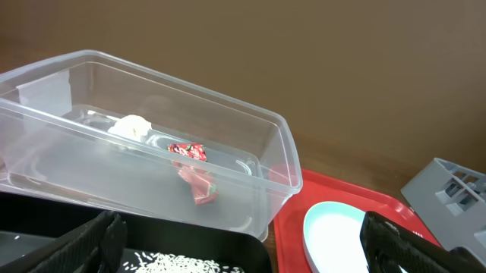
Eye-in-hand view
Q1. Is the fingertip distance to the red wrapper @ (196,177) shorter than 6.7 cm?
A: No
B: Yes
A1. A

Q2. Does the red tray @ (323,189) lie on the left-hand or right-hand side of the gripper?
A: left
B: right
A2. B

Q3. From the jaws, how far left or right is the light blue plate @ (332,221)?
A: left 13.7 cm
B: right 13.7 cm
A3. B

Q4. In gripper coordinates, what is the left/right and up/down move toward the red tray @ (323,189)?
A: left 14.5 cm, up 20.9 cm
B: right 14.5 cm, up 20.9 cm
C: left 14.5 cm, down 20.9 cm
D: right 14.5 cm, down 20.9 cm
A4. D

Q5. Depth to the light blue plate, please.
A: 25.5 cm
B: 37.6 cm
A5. B

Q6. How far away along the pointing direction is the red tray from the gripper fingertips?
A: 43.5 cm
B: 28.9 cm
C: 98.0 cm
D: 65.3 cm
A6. B

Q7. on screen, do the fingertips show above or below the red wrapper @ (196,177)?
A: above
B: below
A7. B

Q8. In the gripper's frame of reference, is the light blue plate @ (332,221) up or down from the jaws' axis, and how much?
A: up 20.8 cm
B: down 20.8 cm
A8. B

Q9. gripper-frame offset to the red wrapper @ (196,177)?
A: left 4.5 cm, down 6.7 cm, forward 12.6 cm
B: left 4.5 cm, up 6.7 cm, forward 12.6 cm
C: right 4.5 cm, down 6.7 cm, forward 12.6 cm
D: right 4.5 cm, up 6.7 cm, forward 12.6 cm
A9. A

